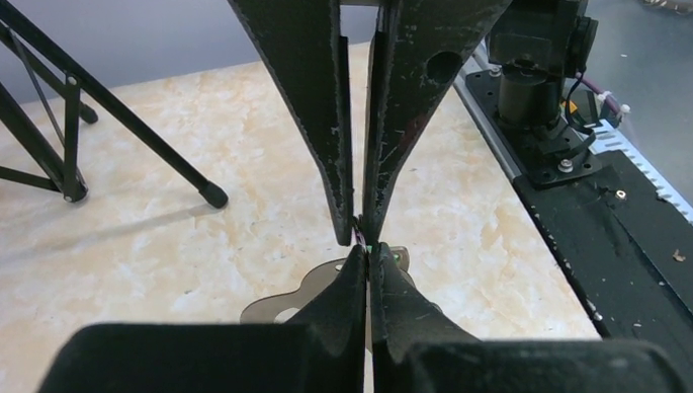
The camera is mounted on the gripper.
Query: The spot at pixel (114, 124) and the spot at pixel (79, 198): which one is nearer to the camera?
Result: It's the spot at pixel (79, 198).
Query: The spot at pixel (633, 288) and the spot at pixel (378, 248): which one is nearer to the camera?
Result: It's the spot at pixel (378, 248).
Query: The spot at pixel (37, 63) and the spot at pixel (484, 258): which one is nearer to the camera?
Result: It's the spot at pixel (484, 258).
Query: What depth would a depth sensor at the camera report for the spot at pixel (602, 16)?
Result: Roughly 60.1 cm.
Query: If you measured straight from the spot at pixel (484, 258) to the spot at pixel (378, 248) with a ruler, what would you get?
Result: 24.3 cm
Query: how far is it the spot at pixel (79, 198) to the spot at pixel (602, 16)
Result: 70.6 cm
